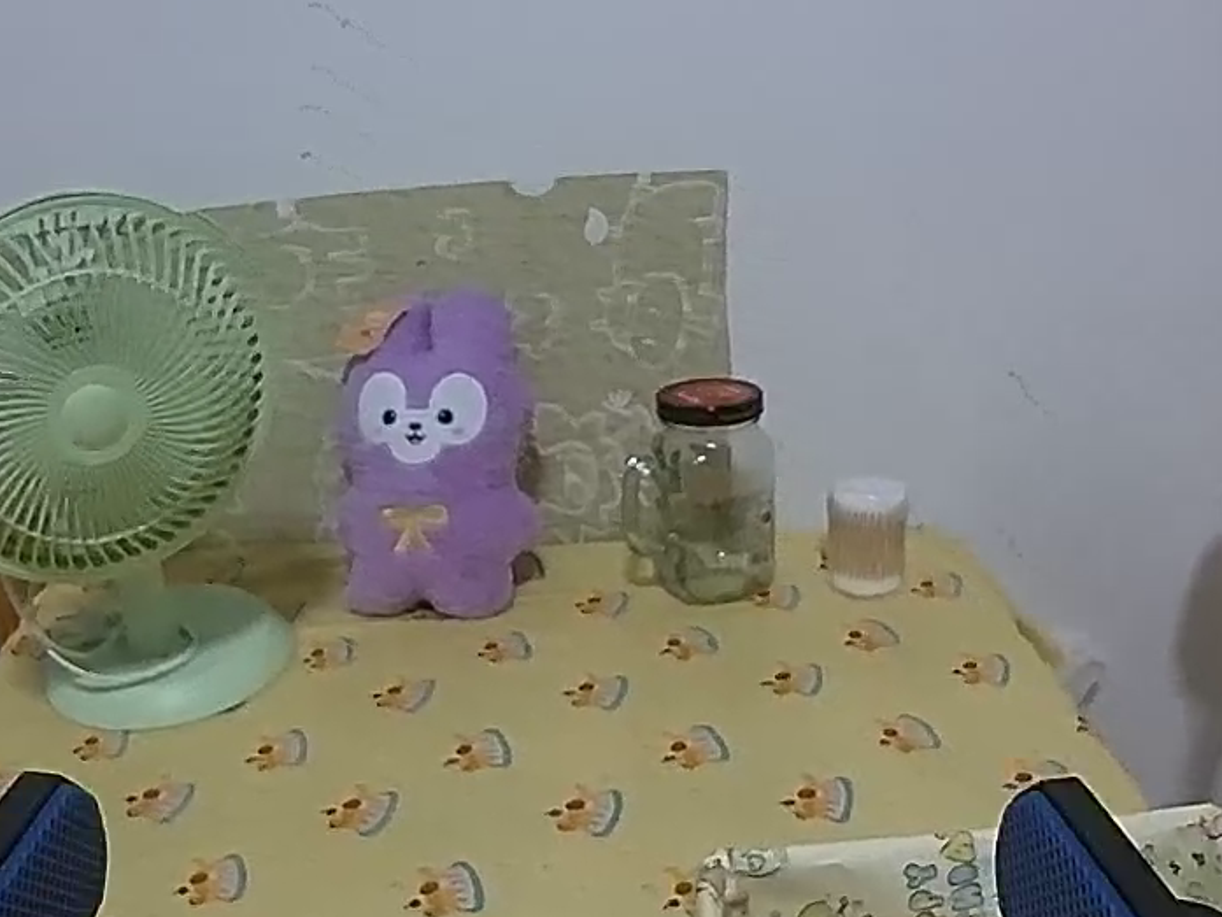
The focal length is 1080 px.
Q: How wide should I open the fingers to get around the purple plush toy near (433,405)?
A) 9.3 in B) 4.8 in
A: B) 4.8 in
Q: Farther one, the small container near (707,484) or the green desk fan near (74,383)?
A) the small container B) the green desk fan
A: A) the small container
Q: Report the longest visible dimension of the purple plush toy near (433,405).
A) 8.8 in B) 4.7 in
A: A) 8.8 in
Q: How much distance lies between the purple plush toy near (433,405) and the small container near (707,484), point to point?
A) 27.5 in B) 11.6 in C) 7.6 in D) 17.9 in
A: C) 7.6 in
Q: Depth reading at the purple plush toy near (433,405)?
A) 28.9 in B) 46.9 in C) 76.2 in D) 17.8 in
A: A) 28.9 in
